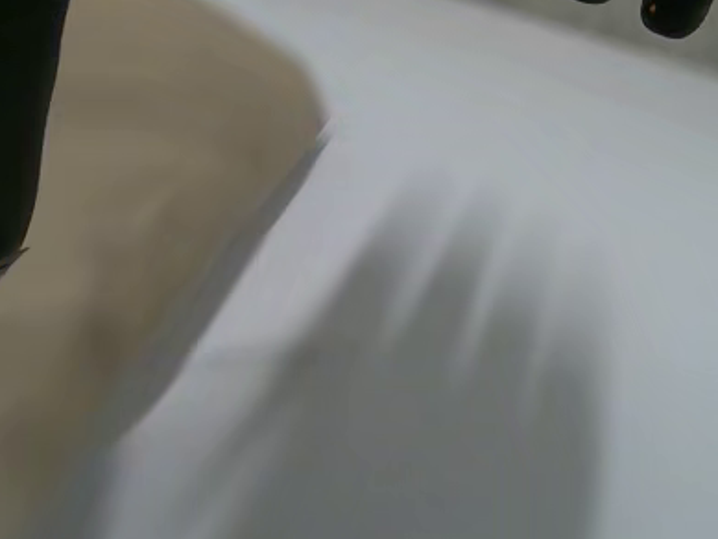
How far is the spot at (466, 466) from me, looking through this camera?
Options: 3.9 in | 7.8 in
7.8 in
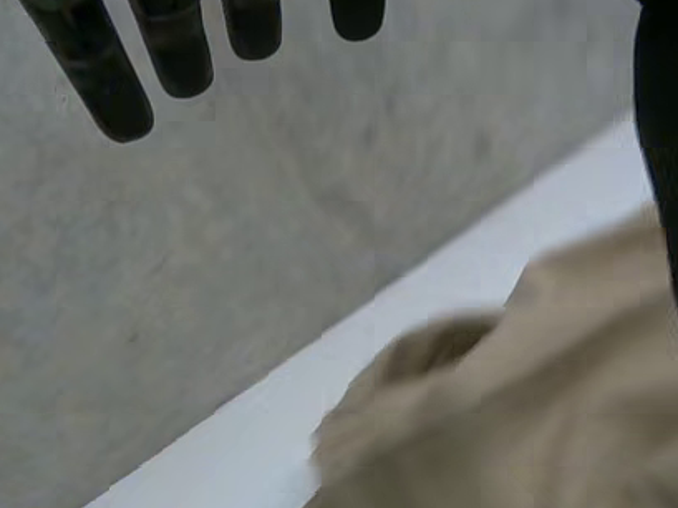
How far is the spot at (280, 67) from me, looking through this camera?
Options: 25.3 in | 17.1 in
25.3 in
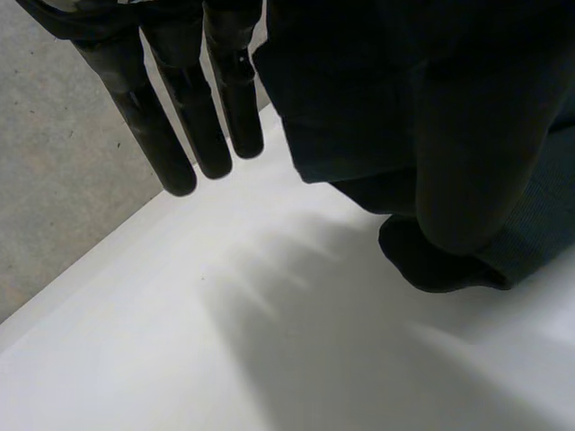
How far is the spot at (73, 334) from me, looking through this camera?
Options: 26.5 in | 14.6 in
14.6 in
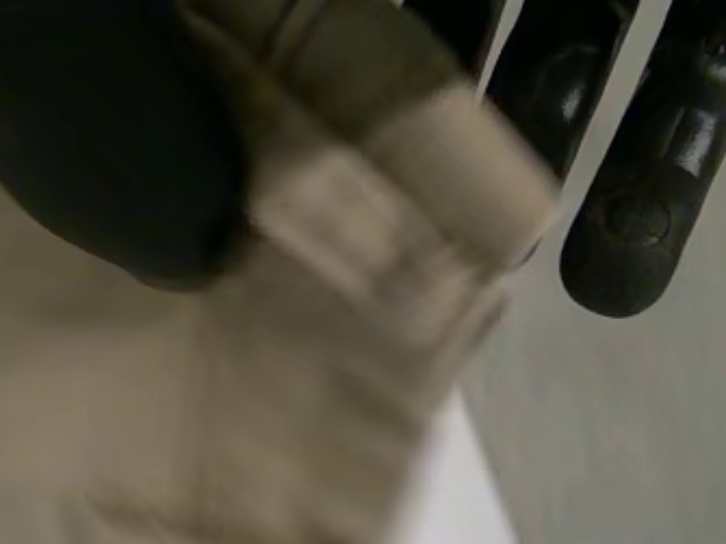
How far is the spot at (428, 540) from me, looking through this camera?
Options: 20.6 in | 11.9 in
20.6 in
